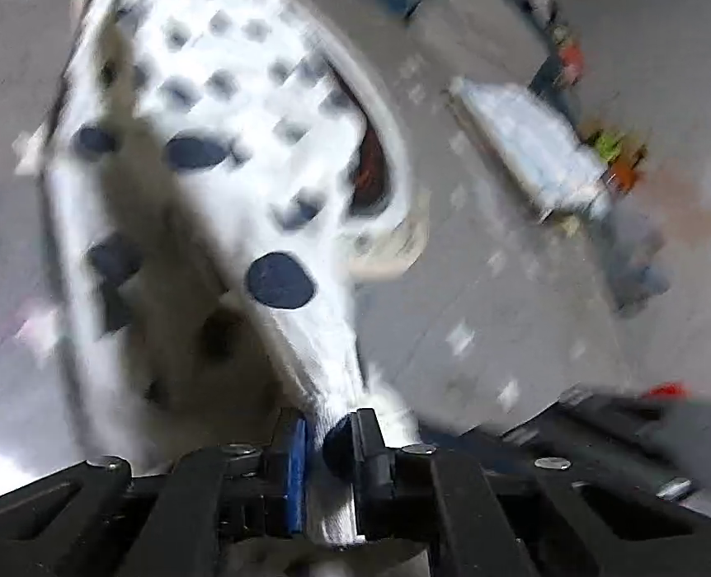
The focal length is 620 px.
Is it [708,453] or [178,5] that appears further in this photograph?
[178,5]

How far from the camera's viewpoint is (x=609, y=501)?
0.086 metres

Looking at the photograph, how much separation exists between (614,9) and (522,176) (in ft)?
7.850

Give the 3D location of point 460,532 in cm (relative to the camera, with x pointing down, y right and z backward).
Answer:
(3.3, 1.4, -7.8)

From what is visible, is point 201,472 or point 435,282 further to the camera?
point 435,282

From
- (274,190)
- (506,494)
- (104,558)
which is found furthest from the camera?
(274,190)

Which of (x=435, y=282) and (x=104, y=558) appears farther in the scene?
(x=435, y=282)

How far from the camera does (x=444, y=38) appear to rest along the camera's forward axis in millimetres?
2078

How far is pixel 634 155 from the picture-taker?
7.001ft

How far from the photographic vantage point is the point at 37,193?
0.212 meters

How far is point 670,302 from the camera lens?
75.07 inches

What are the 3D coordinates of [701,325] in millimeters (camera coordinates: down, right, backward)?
(125, 1135, -1798)

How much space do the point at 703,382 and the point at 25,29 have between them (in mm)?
1989

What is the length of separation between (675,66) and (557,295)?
2.113 meters

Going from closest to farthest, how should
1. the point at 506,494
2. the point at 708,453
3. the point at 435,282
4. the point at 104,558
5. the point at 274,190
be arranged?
the point at 104,558
the point at 506,494
the point at 708,453
the point at 274,190
the point at 435,282

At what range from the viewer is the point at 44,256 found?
20.2 cm

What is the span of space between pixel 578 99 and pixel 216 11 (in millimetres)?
2454

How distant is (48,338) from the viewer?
18.8 cm

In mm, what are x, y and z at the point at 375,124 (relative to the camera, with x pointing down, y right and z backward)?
(-136, 17, -499)

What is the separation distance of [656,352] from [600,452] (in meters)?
1.920

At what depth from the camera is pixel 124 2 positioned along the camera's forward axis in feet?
0.965

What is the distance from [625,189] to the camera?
2.130m

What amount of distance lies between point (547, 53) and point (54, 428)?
2470mm
